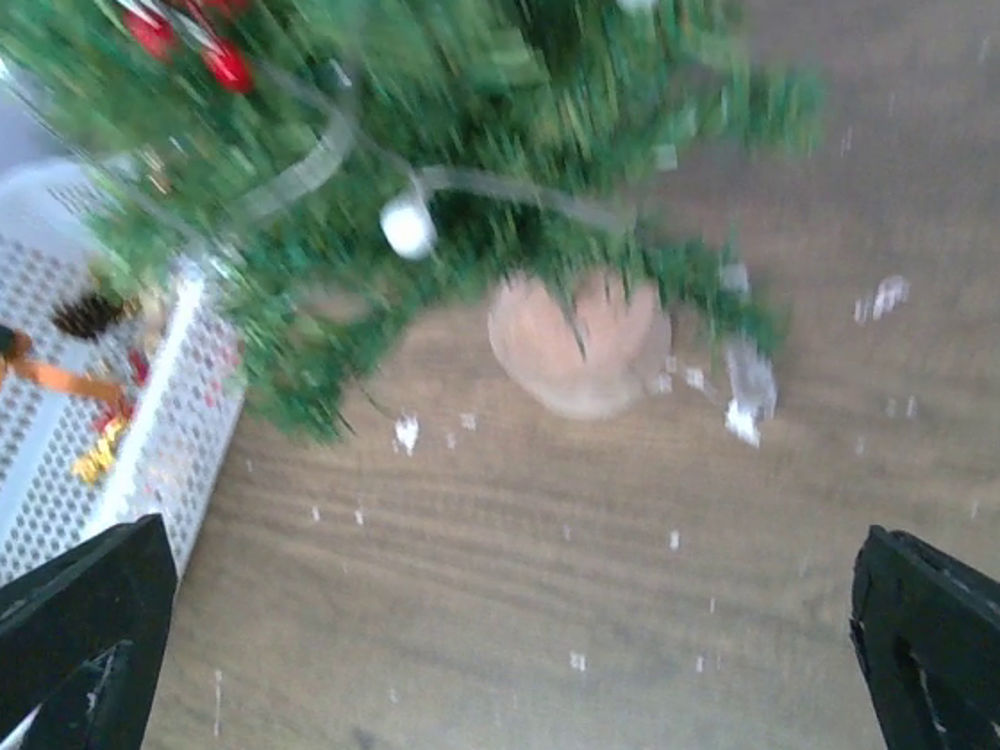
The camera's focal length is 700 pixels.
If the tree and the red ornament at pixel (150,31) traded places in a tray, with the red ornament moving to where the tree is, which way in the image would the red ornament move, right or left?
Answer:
Right
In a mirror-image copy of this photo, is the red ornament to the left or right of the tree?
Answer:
Right
